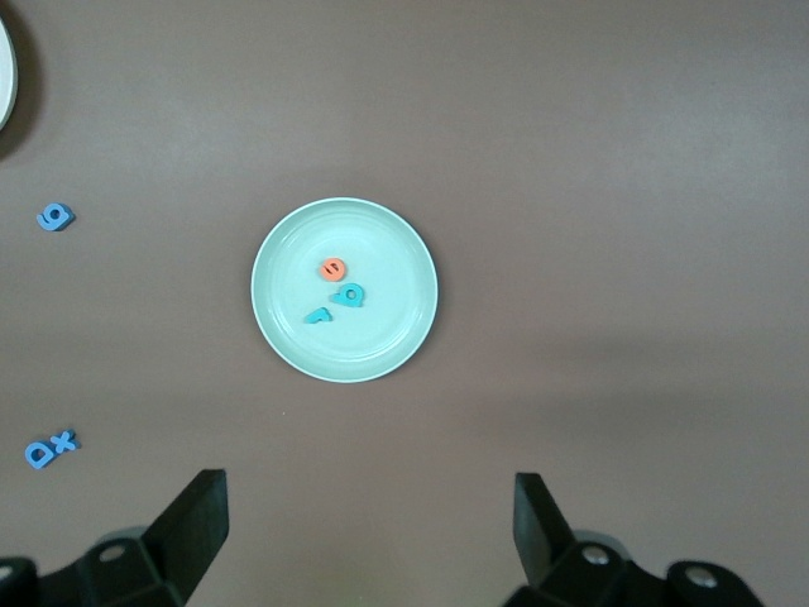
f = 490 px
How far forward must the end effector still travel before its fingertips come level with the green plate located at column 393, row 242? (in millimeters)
376
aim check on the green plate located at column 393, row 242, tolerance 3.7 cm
No.
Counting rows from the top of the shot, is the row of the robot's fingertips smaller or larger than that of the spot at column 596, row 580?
Smaller.
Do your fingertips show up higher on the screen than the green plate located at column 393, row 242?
No.
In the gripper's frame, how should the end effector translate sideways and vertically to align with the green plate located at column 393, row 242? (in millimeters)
left 1, up 85
